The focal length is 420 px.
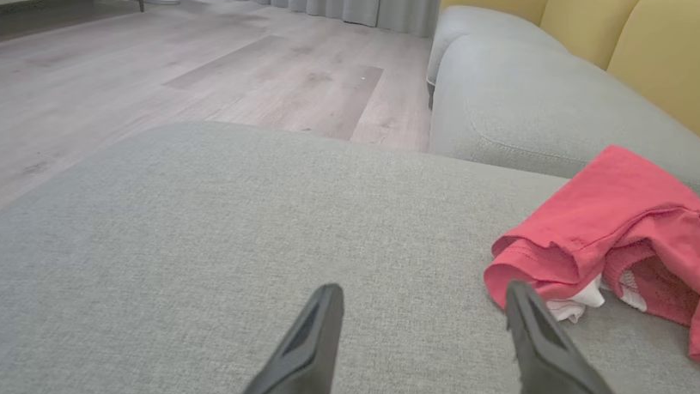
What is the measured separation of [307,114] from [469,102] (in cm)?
91.8

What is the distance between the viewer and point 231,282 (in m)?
0.259

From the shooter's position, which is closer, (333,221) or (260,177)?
(333,221)

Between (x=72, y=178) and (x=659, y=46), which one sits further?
(x=659, y=46)

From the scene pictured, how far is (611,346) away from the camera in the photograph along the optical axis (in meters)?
0.221

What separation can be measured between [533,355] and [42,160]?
1344mm

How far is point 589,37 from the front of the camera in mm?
1691

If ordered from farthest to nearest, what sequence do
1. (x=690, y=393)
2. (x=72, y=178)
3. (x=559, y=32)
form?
(x=559, y=32), (x=72, y=178), (x=690, y=393)

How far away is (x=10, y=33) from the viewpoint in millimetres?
2185

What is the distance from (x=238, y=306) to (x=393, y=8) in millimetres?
3864

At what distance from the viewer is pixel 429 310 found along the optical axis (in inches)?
9.52

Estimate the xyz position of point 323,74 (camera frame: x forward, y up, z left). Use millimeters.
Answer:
(2191, 591, 118)

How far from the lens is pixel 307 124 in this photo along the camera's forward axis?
1.574 meters

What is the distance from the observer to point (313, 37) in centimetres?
300.1

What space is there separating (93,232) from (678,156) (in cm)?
82.4

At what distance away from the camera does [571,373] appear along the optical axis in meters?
0.065

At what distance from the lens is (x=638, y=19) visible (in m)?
1.359

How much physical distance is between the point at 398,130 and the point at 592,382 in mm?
1599

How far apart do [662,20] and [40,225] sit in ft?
5.131

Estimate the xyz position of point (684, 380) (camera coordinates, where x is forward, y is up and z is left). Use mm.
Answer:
(201, -105, -193)

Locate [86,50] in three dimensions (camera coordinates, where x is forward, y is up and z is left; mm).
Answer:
(2070, 620, 1119)

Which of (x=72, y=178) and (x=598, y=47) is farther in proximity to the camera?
(x=598, y=47)

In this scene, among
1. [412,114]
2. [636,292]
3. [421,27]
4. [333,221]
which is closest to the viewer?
[636,292]
